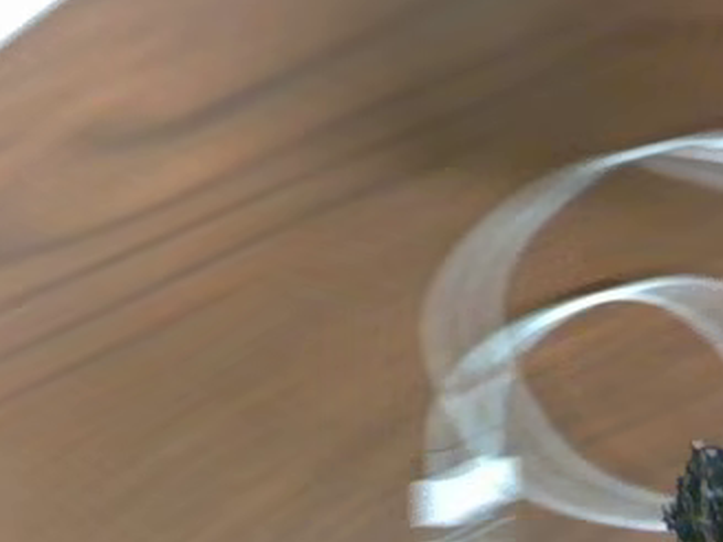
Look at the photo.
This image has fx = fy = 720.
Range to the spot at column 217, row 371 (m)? about 0.233 m
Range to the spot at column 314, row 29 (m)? about 0.248 m
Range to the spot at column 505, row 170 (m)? about 0.225 m
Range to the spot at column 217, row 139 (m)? about 0.249 m
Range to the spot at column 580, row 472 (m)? about 0.205 m
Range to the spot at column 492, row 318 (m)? about 0.217 m
